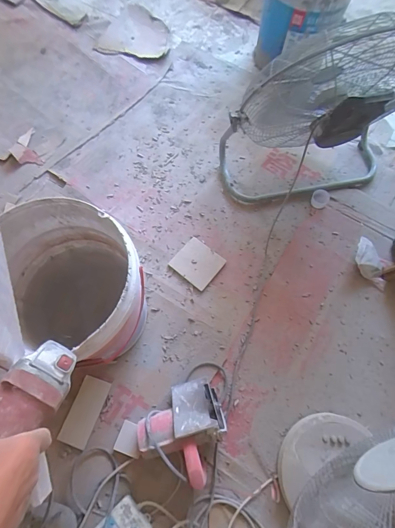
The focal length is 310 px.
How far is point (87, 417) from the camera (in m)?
0.798
